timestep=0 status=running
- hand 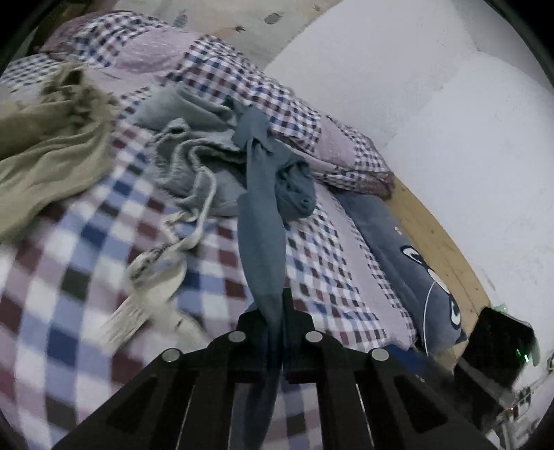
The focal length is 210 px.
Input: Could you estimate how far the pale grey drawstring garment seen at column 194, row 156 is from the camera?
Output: Roughly 10.0 inches
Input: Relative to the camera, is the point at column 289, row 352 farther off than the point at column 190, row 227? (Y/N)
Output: N
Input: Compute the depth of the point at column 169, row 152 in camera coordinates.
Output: Roughly 9.8 inches
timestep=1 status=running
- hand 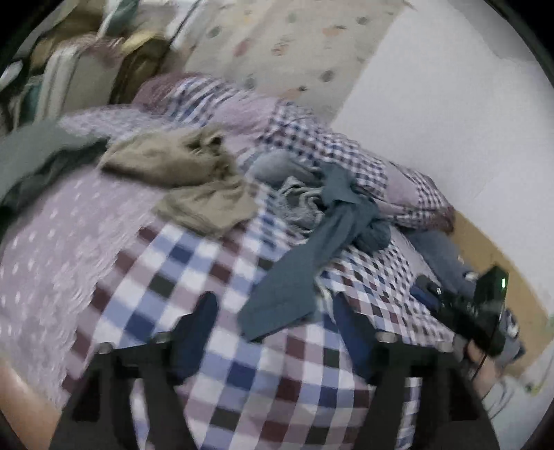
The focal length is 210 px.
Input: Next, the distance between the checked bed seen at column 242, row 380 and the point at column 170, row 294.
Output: Roughly 4.2 inches
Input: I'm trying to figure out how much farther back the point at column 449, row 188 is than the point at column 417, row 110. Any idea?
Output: Roughly 8.2 inches
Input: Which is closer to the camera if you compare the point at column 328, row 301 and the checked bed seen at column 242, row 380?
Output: The checked bed seen at column 242, row 380
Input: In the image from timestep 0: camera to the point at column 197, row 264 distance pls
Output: Roughly 8.2 inches
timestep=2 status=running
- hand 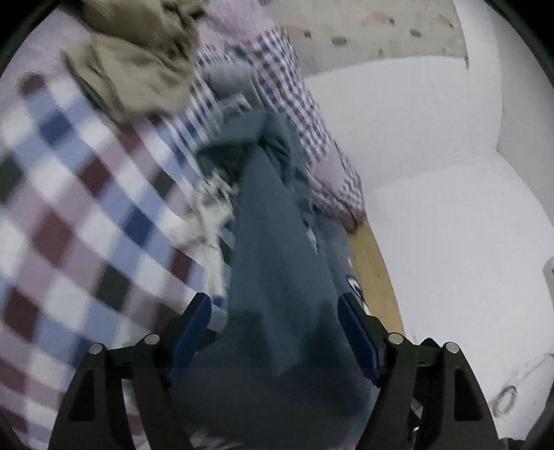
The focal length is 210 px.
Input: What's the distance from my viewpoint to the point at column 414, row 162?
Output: Roughly 57.3 inches
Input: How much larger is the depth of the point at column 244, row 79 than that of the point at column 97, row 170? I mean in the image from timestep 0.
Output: Roughly 16.8 inches
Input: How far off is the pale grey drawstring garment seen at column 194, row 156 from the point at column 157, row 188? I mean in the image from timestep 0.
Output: Roughly 2.6 inches
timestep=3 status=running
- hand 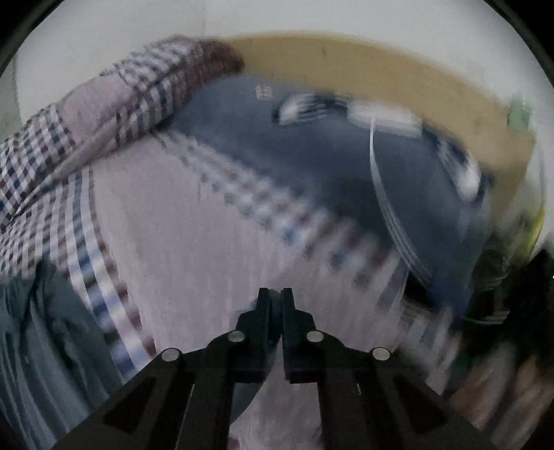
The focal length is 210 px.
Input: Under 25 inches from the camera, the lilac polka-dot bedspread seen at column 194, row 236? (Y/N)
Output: Y
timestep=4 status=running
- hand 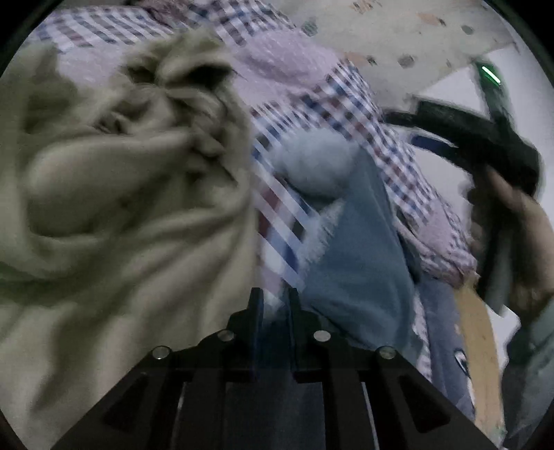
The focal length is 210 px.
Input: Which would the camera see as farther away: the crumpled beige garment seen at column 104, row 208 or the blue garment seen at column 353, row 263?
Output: The blue garment
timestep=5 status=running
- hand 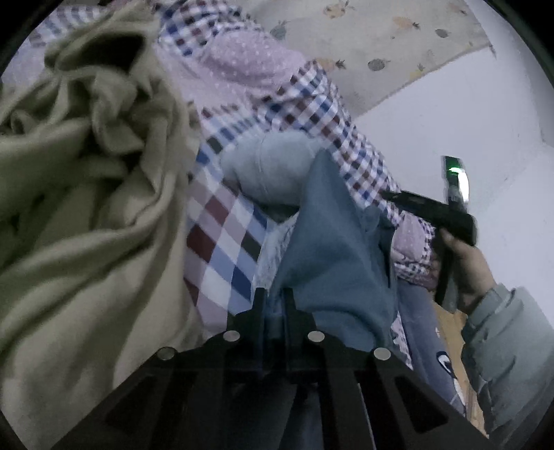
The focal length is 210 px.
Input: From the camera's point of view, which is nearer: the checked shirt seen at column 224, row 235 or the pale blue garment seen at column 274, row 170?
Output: The checked shirt
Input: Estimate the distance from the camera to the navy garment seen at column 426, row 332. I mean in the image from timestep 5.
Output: Roughly 28.2 inches
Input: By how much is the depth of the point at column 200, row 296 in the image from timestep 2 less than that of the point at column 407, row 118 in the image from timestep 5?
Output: 28.8 inches
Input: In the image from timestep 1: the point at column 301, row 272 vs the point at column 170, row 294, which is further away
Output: The point at column 301, row 272
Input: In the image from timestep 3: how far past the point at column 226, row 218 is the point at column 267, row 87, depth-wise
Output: Roughly 5.5 inches
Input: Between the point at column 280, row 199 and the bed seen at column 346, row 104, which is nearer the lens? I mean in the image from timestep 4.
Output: The point at column 280, row 199
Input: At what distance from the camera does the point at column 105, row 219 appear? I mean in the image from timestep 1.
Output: Roughly 7.7 inches
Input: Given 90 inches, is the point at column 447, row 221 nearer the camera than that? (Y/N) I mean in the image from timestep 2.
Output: Y
